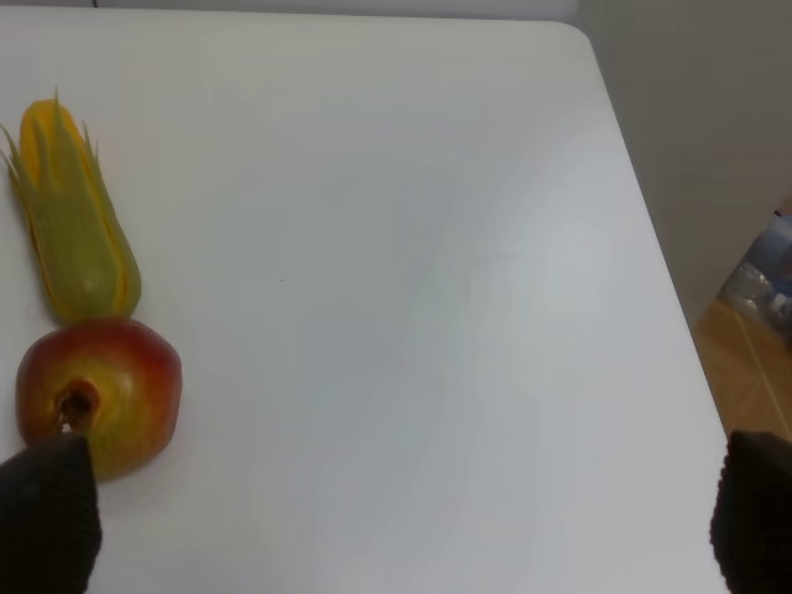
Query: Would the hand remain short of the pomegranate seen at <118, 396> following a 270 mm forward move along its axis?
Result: no
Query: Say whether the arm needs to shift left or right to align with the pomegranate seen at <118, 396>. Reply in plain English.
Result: Left.
